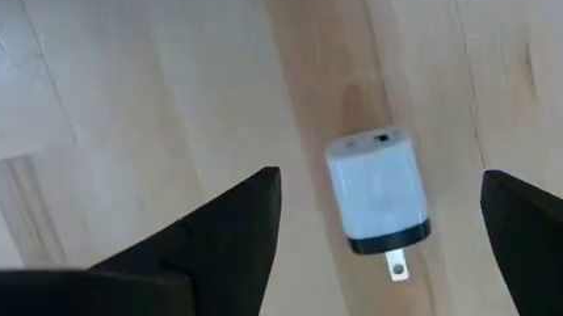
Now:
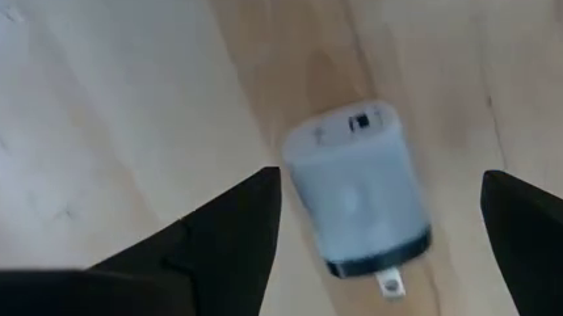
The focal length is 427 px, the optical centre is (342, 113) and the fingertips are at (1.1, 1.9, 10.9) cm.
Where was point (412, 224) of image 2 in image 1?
[416, 212]
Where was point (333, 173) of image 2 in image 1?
[359, 171]
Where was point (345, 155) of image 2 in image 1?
[369, 158]
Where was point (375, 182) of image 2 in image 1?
[390, 181]
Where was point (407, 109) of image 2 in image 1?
[417, 132]
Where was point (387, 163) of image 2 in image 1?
[400, 167]
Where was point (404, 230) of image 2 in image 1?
[410, 219]
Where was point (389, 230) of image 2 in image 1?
[398, 217]
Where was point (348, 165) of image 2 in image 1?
[371, 166]
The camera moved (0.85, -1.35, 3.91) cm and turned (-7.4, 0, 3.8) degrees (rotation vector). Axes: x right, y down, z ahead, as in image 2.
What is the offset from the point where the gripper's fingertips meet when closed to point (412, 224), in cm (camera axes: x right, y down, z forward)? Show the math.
Match in image 1: (416, 212)
Lens distortion: small
Without the rotation = (416, 212) rotated by (7.4, 0, -3.8) degrees = (419, 150)
Disparity in y = 150 - 224 = -74 px
Pixels from centre = 150 - 113 = 37 px
Depth = (focal length * move down - pixels from centre * move ahead) / disparity = (427 * (-1.35) - 37 * 3.91) / (-74) = (-576.45 - 144.67) / (-74) = -721.12 / (-74) = 9.7 cm
Right of the camera = (x - centre x) * depth / focal length = (412 - 342) * 9.7 / 427 = 1.6 cm
Down from the camera = (y - centre y) * depth / focal length = (224 - 113) * 9.7 / 427 = 2.5 cm
From the fingertips = (right, down, depth) - fingertips = (1.6, 2.5, 9.7) - (1.1, 1.9, 10.9) = (0.5, 0.6, -1.2) cm
Between the fingers? yes
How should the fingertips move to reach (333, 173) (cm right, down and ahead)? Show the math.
Match in image 1: (359, 171)
Lens distortion: small
Without the rotation = (359, 171) rotated by (7.4, 0, -3.8) degrees = (361, 114)
Disparity in y = 114 - 173 = -59 px
Pixels from centre = 114 - 113 = 1 px
Depth = (focal length * move down - pixels from centre * move ahead) / disparity = (427 * (-1.35) - 1 * 3.91) / (-59) = (-576.45 - 3.91) / (-59) = -580.36 / (-59) = 9.8 cm
Right of the camera = (x - centre x) * depth / focal length = (333 - 342) * 9.8 / 427 = -0.2 cm
Down from the camera = (y - centre y) * depth / focal length = (173 - 113) * 9.8 / 427 = 1.4 cm
From the fingertips = (right, down, depth) - fingertips = (-0.2, 1.4, 9.8) - (1.1, 1.9, 10.9) = (-1.3, -0.5, -1.1) cm
Between the fingers? yes
